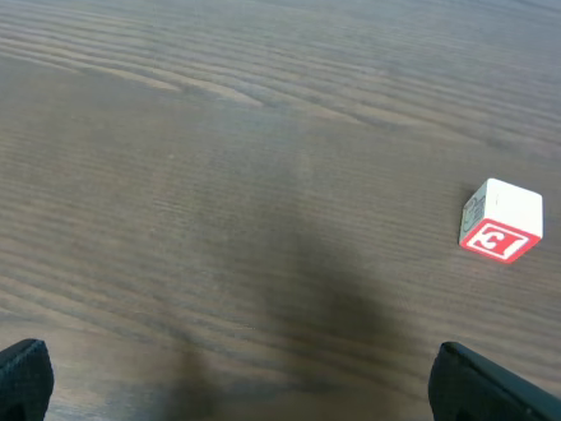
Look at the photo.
Please tell me the depth of pixel (471, 291) as seen from the camera. [inches] Just the number.

9.2

What is the distance between pixel (188, 212) and pixel (471, 291), measured point to point (inches)? Just the number.

6.4

Pixel (454, 105) is less than 10 inches from camera, true?

no

What's the distance from my viewpoint to pixel (552, 221) (inches)? Just the number.

10.8

Does pixel (218, 26) appear closer to the camera than pixel (244, 203) in this picture?

no

Give me the range from the camera to pixel (188, 212). [inches] Just the number.

9.3

Determine whether pixel (269, 259) is positioned at a distance of less than 4 inches from the camera.

no

